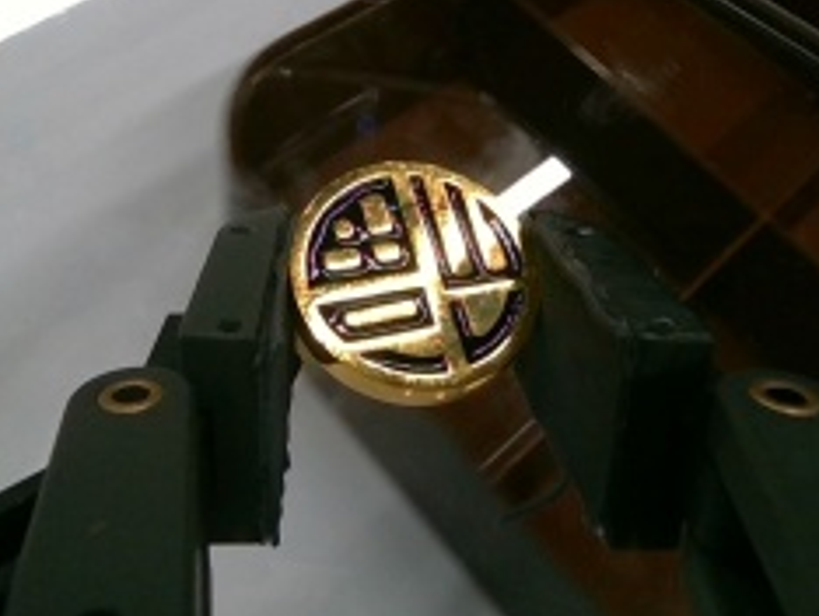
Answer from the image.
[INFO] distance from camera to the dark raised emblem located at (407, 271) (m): 0.10
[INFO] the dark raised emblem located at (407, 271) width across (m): 0.03
